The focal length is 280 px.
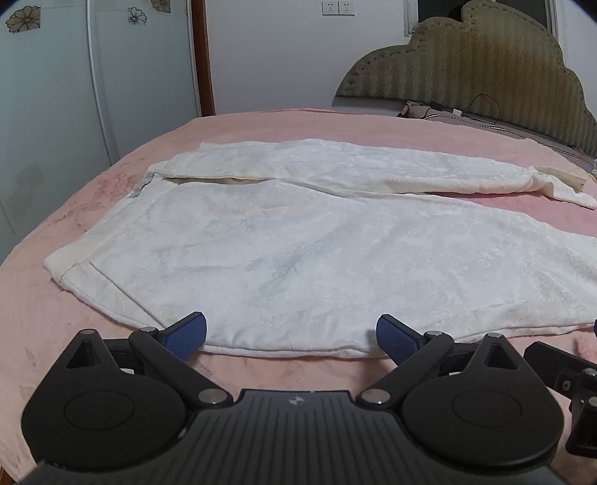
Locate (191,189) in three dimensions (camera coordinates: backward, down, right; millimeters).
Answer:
(-310, -76, -126)

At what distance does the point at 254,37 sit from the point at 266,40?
8.2 cm

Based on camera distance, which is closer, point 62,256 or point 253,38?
point 62,256

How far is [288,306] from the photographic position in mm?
188

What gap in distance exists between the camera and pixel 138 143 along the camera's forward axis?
42.91 inches

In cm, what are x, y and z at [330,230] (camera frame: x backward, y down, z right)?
(-24.5, -2.0, 2.9)

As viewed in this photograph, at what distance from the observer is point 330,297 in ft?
0.628

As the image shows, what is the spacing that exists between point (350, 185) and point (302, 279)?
144 mm

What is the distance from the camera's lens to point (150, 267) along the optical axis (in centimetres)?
21.6

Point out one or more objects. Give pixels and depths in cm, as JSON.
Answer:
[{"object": "olive padded headboard", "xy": [466, 66], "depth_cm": 107.9}]

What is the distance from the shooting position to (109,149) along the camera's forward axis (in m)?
0.896

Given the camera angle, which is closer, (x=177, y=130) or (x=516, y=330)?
(x=516, y=330)

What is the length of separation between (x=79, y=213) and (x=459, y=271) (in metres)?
0.456

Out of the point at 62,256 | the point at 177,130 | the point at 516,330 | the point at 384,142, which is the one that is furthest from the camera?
the point at 177,130

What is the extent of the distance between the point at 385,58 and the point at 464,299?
1557mm

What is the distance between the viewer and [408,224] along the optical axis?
0.247 meters

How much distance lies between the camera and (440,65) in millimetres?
1132

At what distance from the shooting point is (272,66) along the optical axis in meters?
1.408
